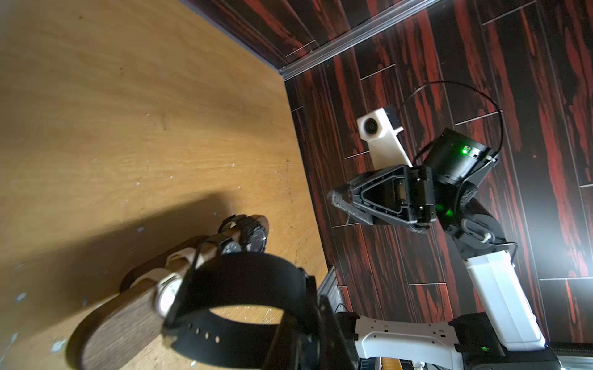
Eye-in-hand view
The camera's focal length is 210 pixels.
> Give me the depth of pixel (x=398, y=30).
64.9 cm
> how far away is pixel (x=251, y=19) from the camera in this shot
53.0 cm
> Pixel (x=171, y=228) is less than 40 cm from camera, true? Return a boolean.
true
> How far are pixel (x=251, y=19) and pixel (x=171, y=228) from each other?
51.5 cm
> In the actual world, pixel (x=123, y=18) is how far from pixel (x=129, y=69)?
7.6 cm
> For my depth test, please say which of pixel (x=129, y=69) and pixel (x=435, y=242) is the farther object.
pixel (x=435, y=242)
